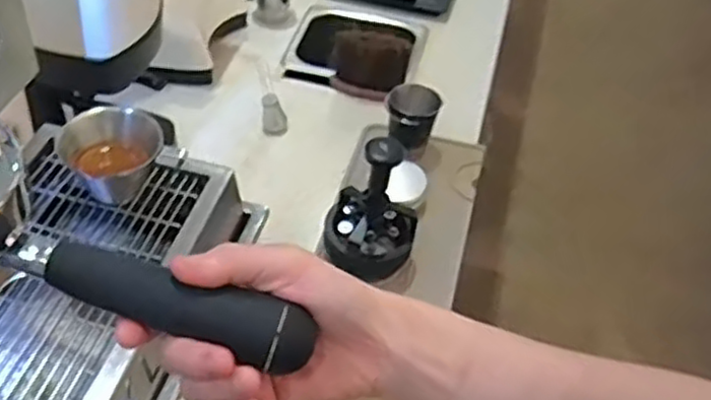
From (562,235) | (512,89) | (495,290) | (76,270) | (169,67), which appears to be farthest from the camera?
(512,89)

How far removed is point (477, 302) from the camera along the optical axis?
5.610ft

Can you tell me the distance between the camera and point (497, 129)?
2.246 meters

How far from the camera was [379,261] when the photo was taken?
0.703 m

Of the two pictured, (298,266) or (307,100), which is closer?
(298,266)

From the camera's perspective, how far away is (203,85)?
3.012ft

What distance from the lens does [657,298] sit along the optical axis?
197.8 centimetres

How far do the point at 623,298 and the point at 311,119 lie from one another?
1.370 metres

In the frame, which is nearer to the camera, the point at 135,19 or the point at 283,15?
the point at 135,19

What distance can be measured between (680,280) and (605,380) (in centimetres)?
179.6

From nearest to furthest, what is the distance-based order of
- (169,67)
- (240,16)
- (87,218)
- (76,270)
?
(76,270)
(87,218)
(169,67)
(240,16)

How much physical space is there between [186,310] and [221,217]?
28.4cm

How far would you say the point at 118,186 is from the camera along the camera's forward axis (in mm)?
547

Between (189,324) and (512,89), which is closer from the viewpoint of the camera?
(189,324)

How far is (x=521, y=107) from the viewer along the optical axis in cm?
236.7

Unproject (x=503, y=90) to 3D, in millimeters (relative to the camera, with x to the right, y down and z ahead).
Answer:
(446, -331, 2343)

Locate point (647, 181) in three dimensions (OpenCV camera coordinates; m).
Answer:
(0.830, -0.049, 2.219)

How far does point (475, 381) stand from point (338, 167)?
534mm

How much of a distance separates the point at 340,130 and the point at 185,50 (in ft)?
0.697

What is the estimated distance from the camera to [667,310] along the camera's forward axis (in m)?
1.965

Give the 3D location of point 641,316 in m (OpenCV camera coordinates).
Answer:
(0.734, 0.305, 1.974)

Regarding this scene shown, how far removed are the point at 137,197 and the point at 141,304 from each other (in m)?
0.243

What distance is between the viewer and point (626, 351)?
5.628 ft
